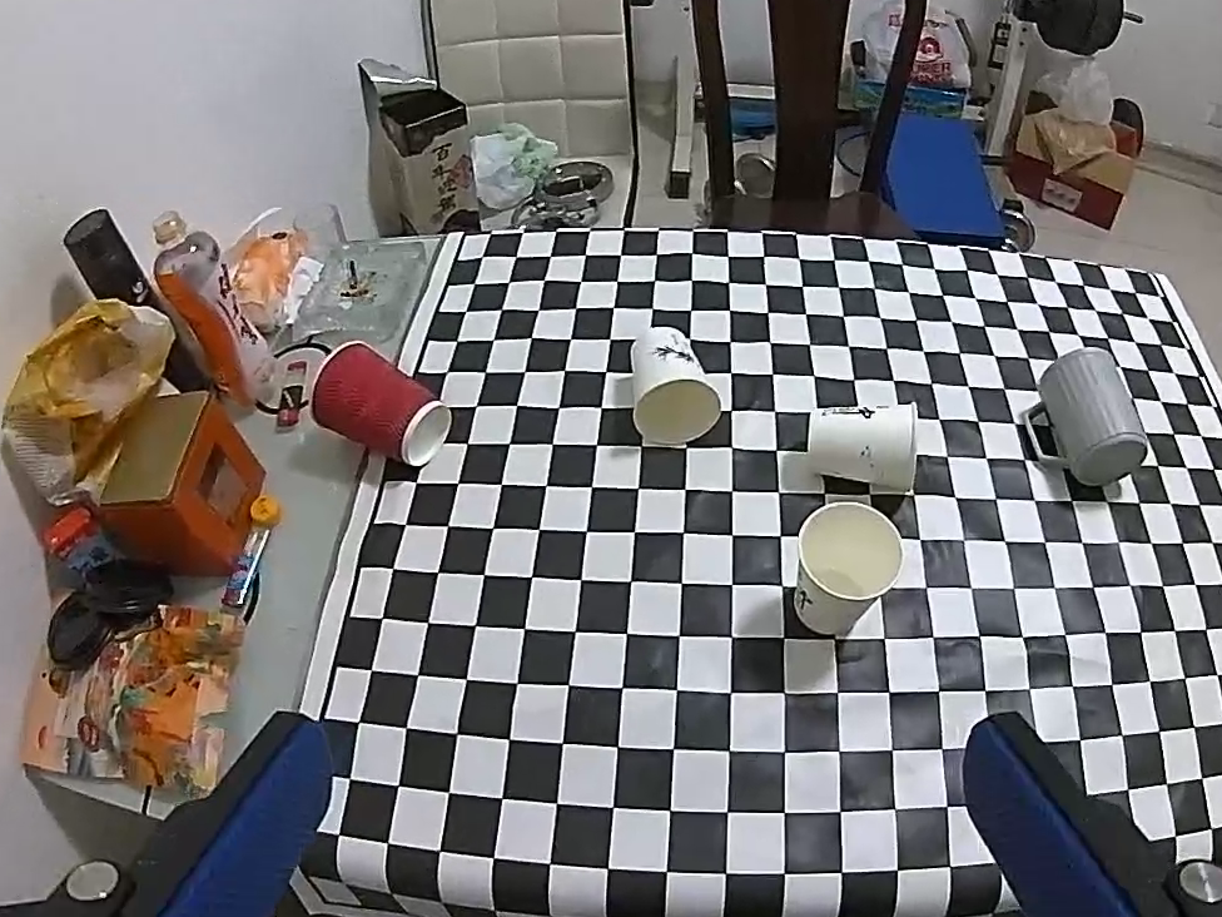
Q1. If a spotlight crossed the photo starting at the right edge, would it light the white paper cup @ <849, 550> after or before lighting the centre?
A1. before

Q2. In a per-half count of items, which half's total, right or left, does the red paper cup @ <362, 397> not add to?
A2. right

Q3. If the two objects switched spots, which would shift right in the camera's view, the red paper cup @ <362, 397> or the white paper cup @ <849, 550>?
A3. the red paper cup

